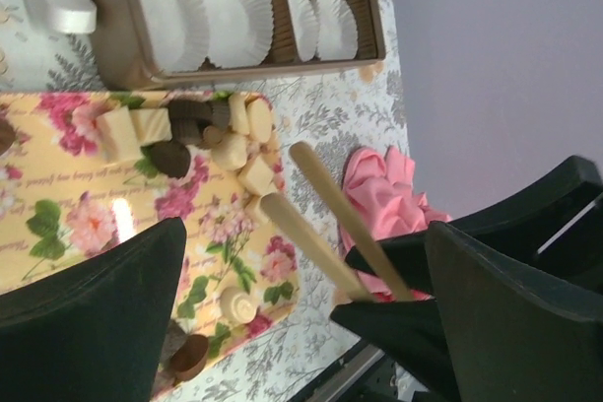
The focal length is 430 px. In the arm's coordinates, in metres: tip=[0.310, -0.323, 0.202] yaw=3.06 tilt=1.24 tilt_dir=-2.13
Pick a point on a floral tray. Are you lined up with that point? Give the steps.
Floral tray: at (2, 220)
Going straight down, the gripper lands at: (65, 228)
Error right in the image ~ -0.033 m
Error up in the image ~ 0.004 m
Image right, in the arm's axes = (cos(yaw), sin(yaw)) = (cos(3.06), sin(3.06)) = (-0.997, 0.082)
Image up, in the arm's axes = (-sin(yaw), cos(yaw)) = (-0.082, -0.997)
Move = error right * image right + error up * image up = -0.033 * (-0.997, 0.082) + 0.004 * (-0.082, -0.997) = (0.033, -0.007) m
Goal = tip + move = (0.310, -0.323) + (0.033, -0.007) = (0.343, -0.330) m
Length of the move = sqrt(0.033**2 + (-0.007)**2) = 0.034 m
Lined up (within 0.02 m)? 0.034 >= 0.02, so no
